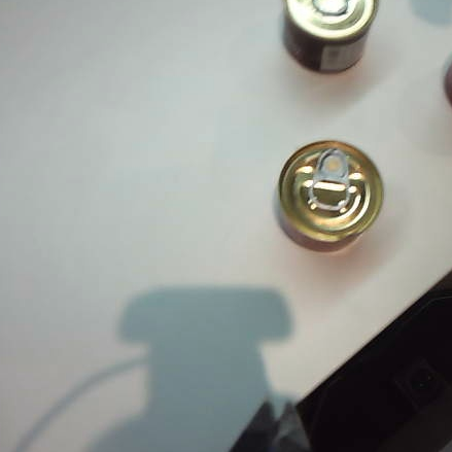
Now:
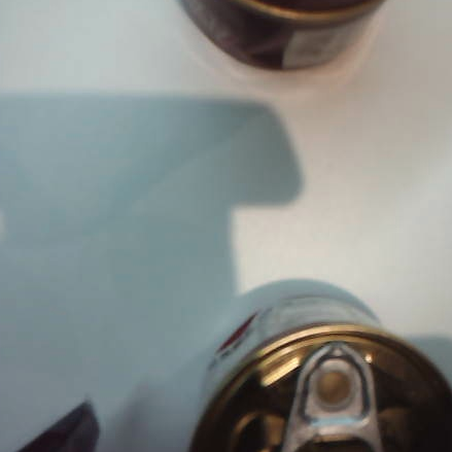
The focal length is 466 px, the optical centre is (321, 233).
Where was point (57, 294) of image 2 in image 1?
[224, 148]
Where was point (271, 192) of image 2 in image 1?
[316, 120]
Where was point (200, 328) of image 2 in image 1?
[280, 171]
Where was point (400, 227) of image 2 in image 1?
[373, 141]
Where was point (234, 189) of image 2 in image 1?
[301, 117]
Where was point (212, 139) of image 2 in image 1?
[294, 97]
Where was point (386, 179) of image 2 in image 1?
[368, 121]
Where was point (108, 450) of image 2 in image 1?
on the gripper
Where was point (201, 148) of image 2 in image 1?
[289, 100]
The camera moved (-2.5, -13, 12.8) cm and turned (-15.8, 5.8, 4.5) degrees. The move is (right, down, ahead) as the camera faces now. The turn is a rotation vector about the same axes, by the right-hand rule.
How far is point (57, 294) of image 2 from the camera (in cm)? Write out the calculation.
In image 1: (224, 148)
Lens distortion: small
Without the rotation = (224, 148) rotated by (15.8, -5.8, -4.5) degrees = (149, 11)
Disparity in y = 11 - 294 = -283 px
Pixels from centre = 11 - 233 = -222 px
Depth = (focal length * move down - pixels from centre * move ahead) / disparity = (466 * (-13) - (-222) * 12.8) / (-283) = (-6058 - (-2841.6)) / (-283) = -3216.4 / (-283) = 11.4 cm
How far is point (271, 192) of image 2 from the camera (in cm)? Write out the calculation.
In image 1: (316, 120)
Lens distortion: small
Without the rotation = (316, 120) rotated by (15.8, -5.8, -4.5) degrees = (250, -29)
Disparity in y = -29 - 192 = -221 px
Pixels from centre = -29 - 233 = -262 px
Depth = (focal length * move down - pixels from centre * move ahead) / disparity = (466 * (-13) - (-262) * 12.8) / (-221) = (-6058 - (-3353.6)) / (-221) = -2704.4 / (-221) = 12.2 cm
